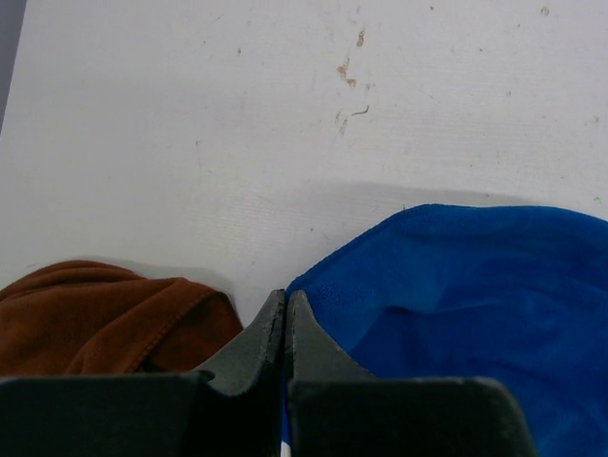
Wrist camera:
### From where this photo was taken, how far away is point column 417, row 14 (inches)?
approx. 13.1 in

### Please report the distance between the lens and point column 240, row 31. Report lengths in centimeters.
approx. 33.9 cm

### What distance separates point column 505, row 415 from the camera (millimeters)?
approx. 31 mm

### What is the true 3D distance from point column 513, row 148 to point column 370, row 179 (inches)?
approx. 4.9 in

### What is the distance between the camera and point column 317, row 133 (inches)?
approx. 12.7 in

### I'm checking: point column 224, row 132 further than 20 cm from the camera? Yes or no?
yes

